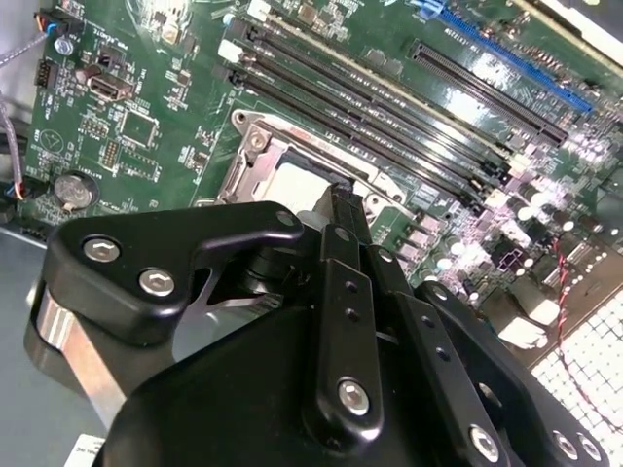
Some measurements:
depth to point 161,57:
18 cm
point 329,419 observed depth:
6 cm
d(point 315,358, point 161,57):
17 cm
